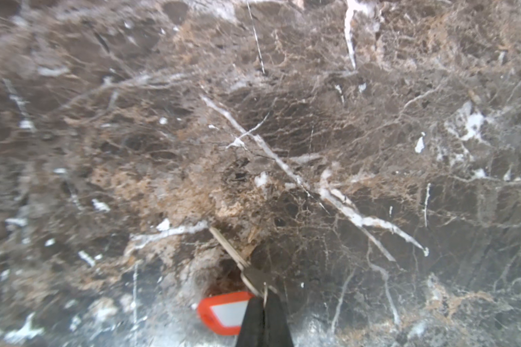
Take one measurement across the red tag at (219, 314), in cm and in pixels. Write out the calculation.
Physical size ≈ 2.2 cm
Edge pixels: (213, 331), (228, 293)
Size in the image = √((228 - 213)² + (331 - 293)²) = 41 px
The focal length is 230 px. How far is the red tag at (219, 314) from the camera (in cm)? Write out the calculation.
Distance = focal length · physical size / size in the image = 230 · 2.2 / 41 = 12.3 cm
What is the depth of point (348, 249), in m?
0.14
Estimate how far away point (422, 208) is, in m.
0.15
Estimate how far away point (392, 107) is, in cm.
15.9
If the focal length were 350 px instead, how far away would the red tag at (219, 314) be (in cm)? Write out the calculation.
Distance = focal length · physical size / size in the image = 350 · 2.2 / 41 = 18.8 cm
